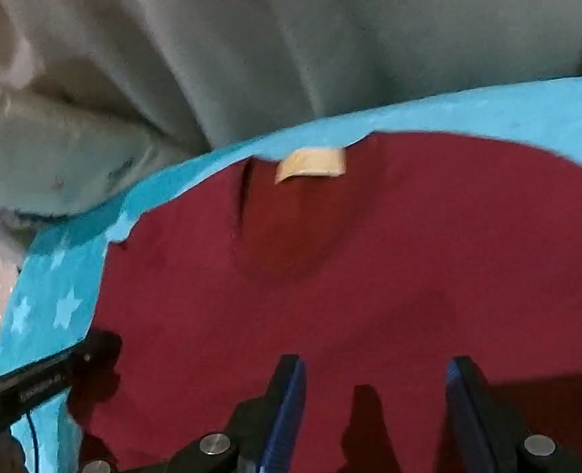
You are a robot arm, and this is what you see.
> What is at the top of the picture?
It is a draped piece of grey fabric.
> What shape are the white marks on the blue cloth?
Five-pointed stars
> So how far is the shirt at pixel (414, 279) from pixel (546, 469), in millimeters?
131 mm
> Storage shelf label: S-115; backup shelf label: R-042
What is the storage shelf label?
The storage shelf label is S-115.
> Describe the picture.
A dark red garment lies spread on a turquoise cloth with stars, with grey fabric behind it and dark gripper parts along the bottom and left edges.
